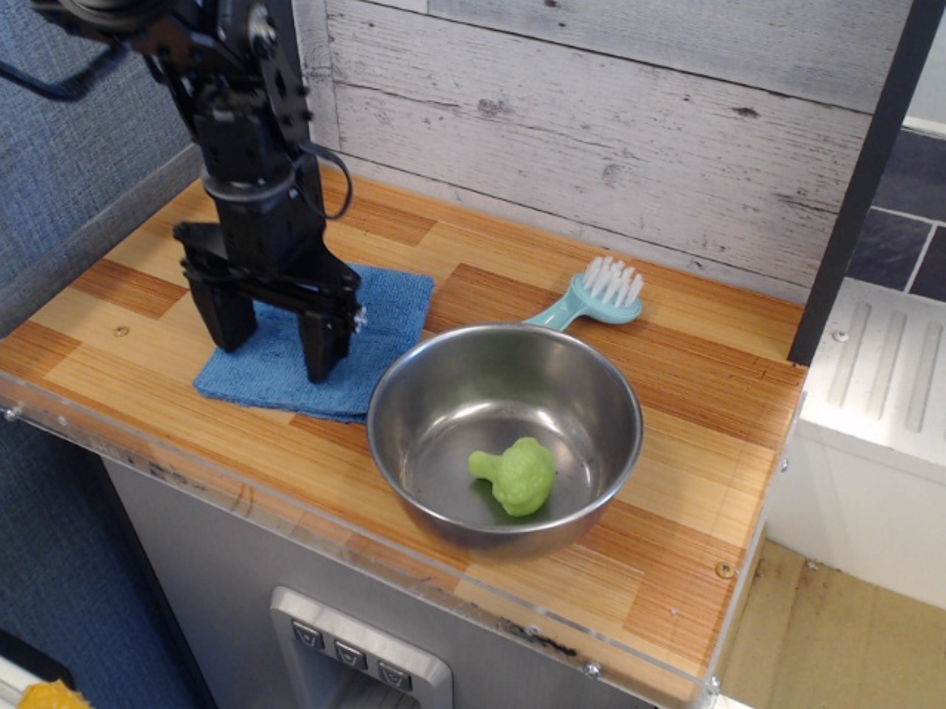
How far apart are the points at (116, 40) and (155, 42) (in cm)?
1.5
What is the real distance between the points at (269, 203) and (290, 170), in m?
0.02
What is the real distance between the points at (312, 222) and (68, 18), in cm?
15.4
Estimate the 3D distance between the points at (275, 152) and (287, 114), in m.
0.02
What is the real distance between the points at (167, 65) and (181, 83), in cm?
1.3
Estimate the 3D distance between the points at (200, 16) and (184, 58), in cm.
2.8
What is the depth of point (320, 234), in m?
0.44
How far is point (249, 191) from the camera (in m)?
0.39
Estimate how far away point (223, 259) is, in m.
0.43
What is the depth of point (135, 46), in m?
0.32
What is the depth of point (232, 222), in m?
0.41
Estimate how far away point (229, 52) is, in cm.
32.4
